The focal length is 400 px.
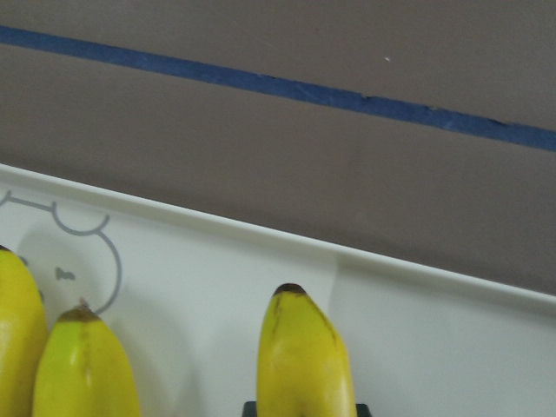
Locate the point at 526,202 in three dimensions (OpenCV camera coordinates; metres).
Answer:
(0.113, -0.004, 0.184)

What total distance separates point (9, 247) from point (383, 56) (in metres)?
0.21

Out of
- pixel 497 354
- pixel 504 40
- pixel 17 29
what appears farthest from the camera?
pixel 17 29

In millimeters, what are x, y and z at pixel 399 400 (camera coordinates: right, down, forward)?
(52, 83, 175)

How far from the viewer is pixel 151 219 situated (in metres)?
0.20

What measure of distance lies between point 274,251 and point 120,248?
0.248ft

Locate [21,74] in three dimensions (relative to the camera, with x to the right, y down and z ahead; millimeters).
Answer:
(-139, -74, 217)

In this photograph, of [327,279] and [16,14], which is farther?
[16,14]

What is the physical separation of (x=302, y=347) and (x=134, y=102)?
150 millimetres

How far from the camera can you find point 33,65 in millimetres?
217

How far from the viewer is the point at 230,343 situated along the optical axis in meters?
0.18

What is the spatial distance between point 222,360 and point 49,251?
10.1cm

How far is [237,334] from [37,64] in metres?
0.18

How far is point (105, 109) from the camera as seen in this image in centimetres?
21.0

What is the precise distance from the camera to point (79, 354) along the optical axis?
0.16 metres

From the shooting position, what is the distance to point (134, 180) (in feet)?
0.66

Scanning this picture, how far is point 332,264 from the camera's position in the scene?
18.6cm

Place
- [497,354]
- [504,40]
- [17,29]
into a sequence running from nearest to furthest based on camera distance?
1. [497,354]
2. [504,40]
3. [17,29]

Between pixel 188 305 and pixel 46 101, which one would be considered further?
pixel 46 101

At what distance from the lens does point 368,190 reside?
0.628 feet

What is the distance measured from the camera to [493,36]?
7.76 inches

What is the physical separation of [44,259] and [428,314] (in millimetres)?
185
